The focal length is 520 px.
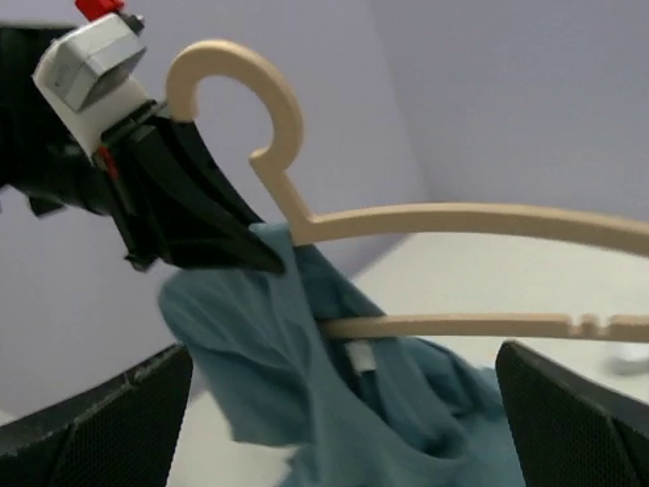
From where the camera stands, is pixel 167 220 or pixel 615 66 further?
pixel 615 66

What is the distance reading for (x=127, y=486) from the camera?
106 millimetres

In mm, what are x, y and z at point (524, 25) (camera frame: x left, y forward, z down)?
(-292, 759, -317)

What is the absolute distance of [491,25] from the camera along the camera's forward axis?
0.806 meters

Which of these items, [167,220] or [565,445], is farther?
[167,220]

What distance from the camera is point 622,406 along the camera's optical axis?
9.1cm

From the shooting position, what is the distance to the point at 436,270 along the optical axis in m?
0.854

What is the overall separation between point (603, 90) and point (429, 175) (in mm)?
402

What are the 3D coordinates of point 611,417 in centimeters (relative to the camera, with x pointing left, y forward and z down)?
(-5.0, 8.6, 3.0)

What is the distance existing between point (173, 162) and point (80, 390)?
0.620 m

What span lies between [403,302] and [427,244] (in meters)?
0.170

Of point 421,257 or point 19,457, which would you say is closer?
point 19,457

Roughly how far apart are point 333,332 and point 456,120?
2.363ft

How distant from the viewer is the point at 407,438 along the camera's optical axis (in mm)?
400

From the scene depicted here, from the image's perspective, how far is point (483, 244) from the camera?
2.821 feet

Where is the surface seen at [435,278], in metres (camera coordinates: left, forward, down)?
(-0.180, 0.836, 0.057)

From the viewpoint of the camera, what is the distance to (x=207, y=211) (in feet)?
1.085

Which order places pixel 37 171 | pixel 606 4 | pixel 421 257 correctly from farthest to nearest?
pixel 421 257 > pixel 606 4 > pixel 37 171

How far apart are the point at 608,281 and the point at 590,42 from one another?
0.319m

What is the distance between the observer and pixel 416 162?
3.422ft

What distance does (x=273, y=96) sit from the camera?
27.4 cm

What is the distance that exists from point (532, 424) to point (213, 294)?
0.306 meters

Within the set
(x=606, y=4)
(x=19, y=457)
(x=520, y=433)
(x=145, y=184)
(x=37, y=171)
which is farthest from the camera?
(x=606, y=4)
